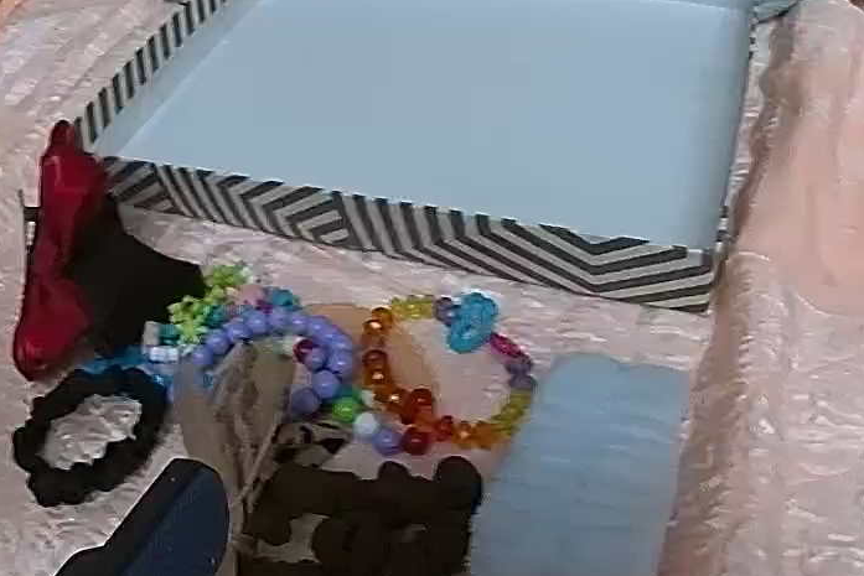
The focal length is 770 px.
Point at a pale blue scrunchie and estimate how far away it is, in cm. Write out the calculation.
Pixel: (575, 510)
Edges: (502, 468), (673, 501)
Apparent size = sqrt((673 - 502)^2 + (501 - 468)^2) = 174 px
Physical size ≈ 4.8 cm
Depth = focal length * physical size / apparent size = 770 * 4.8 / 174 = 21.2 cm
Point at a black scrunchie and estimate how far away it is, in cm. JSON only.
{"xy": [120, 460], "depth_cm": 24.3}
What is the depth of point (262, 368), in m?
0.215
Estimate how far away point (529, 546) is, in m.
0.190
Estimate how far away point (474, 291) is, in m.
0.287
